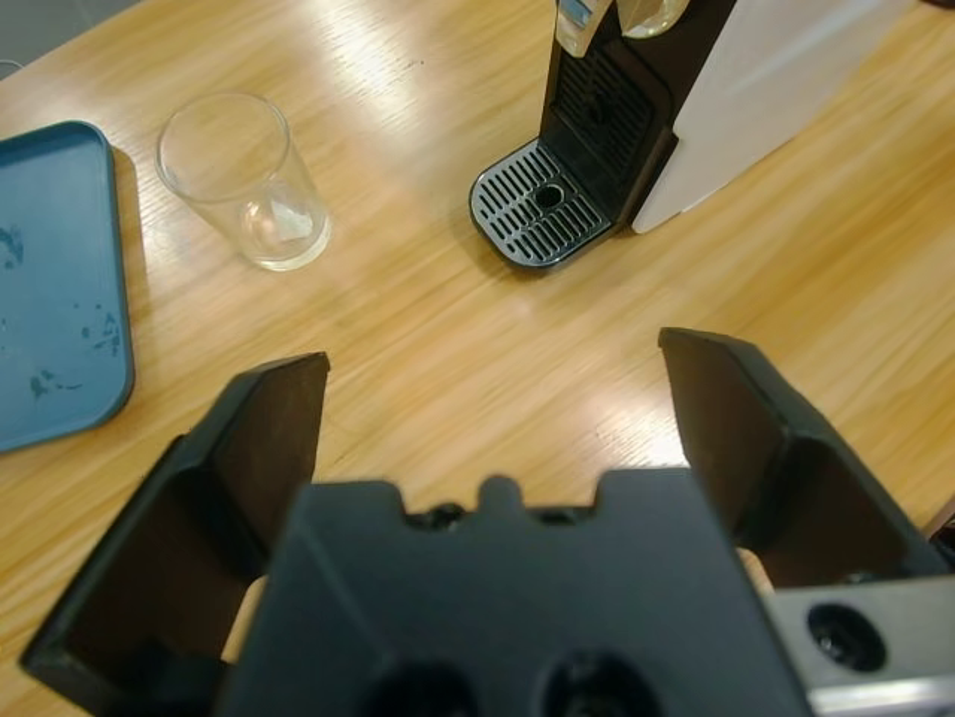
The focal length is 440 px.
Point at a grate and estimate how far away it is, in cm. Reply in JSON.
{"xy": [531, 209], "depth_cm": 29.8}
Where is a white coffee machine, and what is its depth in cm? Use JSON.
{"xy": [672, 93], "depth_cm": 19.7}
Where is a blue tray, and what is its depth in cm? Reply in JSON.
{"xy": [64, 320], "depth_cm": 29.5}
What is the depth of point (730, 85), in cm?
19.4
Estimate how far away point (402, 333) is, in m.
0.301
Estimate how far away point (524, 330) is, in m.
0.303
